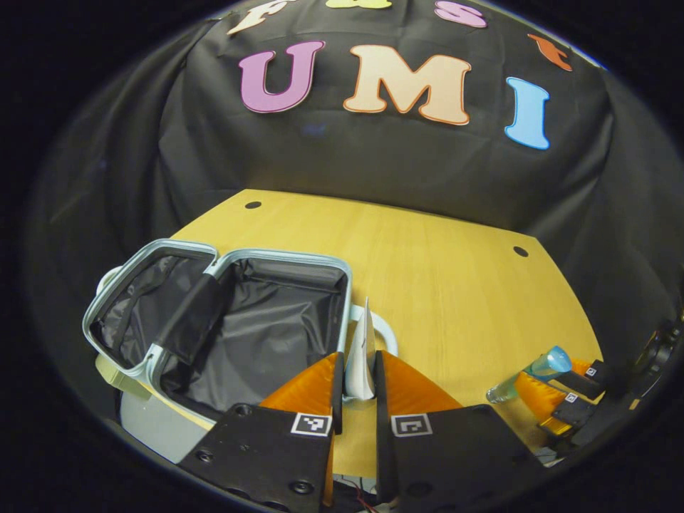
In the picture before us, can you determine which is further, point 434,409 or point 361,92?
point 361,92

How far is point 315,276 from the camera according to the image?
355 mm

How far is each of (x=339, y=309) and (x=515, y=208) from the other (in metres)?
0.632

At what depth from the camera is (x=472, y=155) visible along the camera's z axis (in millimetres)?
500

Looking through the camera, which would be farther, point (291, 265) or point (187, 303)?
point (291, 265)

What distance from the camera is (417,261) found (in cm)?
47.3

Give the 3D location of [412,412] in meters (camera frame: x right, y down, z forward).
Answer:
(0.026, 0.072, 0.069)

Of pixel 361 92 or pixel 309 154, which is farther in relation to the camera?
pixel 309 154

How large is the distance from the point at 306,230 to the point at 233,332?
341 millimetres

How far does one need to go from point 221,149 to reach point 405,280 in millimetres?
800

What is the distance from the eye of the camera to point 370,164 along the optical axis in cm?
60.3

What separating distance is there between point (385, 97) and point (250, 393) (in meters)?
0.744

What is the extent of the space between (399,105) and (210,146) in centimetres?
67.9

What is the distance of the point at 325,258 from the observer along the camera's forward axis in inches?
13.61

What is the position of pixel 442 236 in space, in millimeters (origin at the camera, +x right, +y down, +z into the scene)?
(266, -63, 561)

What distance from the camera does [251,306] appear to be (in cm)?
34.0

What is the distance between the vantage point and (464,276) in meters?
0.432

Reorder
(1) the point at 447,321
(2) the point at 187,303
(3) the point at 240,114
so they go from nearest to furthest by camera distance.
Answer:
1. (2) the point at 187,303
2. (1) the point at 447,321
3. (3) the point at 240,114

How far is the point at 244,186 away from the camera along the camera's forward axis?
2.509ft

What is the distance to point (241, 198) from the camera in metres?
0.745

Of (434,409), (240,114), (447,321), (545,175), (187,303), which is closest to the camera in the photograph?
(434,409)

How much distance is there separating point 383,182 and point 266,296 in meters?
0.484

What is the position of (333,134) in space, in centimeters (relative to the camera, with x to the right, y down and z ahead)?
(-3.2, -39.3, 56.2)
